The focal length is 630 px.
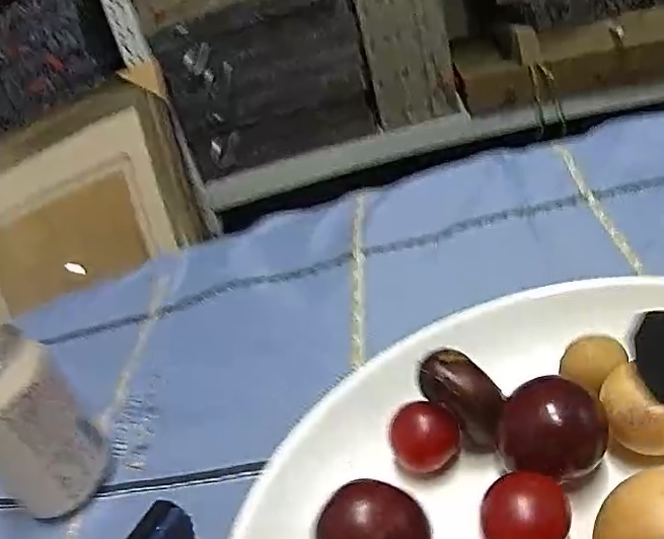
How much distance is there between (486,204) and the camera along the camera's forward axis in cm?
41.9

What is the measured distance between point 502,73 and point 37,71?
38.84 inches

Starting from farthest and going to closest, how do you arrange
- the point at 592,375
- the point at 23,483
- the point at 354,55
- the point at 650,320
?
the point at 354,55 > the point at 23,483 > the point at 592,375 > the point at 650,320

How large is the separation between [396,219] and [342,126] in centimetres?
83.9

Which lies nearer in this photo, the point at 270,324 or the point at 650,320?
the point at 650,320

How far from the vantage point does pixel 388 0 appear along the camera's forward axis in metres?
1.118

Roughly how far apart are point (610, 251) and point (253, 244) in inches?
10.36

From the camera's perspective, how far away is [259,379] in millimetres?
338

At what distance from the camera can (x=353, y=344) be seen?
33.8cm

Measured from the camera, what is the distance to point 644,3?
3.402ft

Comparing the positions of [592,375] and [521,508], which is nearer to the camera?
[521,508]

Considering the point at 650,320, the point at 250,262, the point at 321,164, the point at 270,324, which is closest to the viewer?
the point at 650,320

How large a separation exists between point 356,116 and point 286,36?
0.703 ft

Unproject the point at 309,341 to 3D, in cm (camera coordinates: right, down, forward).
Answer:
(-1.3, 4.1, 35.2)

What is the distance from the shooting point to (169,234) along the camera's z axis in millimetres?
1184

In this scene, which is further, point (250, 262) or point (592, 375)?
point (250, 262)

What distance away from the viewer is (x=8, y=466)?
0.902 feet

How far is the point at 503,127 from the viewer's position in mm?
1176

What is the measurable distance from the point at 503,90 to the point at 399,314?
0.941 m

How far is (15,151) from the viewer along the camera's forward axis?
1179mm

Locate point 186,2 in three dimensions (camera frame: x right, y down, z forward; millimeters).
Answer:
(-300, -523, 1127)

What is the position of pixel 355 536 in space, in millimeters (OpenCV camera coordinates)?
(5, 82, 181)

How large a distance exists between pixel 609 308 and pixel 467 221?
0.166m
